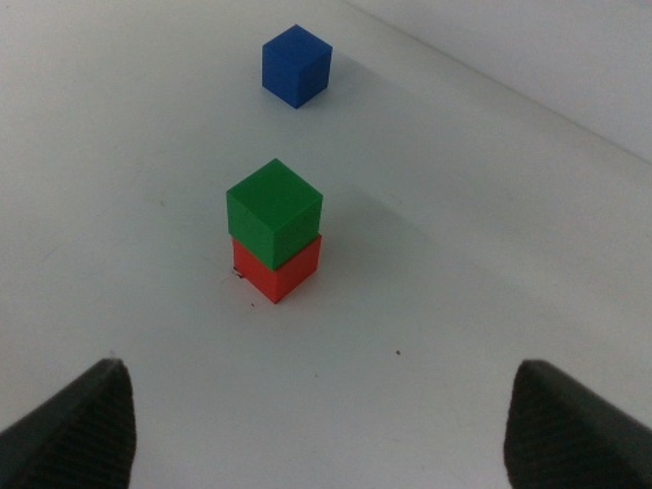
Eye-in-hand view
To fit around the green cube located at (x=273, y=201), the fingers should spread 7.0cm.
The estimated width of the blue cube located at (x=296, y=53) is 7.7cm.
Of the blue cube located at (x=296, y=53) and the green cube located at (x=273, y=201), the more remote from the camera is the blue cube.
